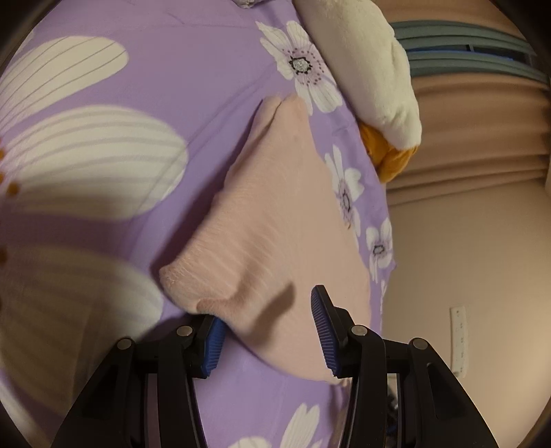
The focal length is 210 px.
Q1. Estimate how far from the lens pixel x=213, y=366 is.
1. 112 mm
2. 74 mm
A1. 2.

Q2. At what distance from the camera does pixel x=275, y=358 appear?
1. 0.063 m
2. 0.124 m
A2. 2.

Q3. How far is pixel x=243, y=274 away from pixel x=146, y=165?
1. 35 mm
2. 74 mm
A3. 2.

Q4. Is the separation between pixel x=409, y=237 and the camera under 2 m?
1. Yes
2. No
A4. 1.

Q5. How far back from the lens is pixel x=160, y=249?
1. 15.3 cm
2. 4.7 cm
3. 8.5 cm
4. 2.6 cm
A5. 3.

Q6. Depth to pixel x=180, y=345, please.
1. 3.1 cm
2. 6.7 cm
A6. 2.

